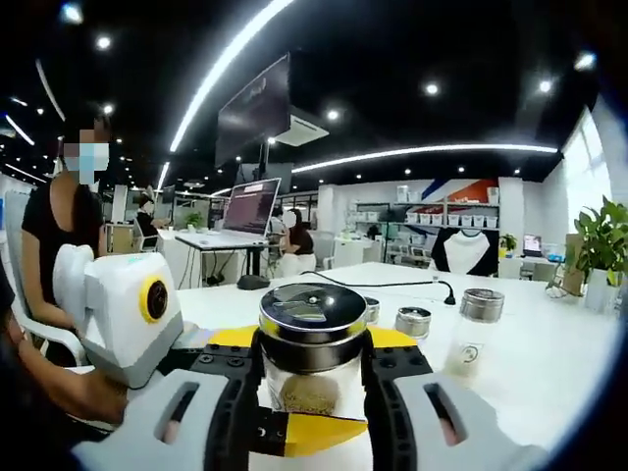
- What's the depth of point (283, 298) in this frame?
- 4.1 inches.
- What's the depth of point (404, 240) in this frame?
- 185.3 inches.
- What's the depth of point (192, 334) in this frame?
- 4.7 inches.
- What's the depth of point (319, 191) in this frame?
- 247.4 inches.
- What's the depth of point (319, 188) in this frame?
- 248.0 inches.
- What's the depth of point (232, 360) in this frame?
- 2.6 inches.
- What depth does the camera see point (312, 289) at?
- 4.5 inches.
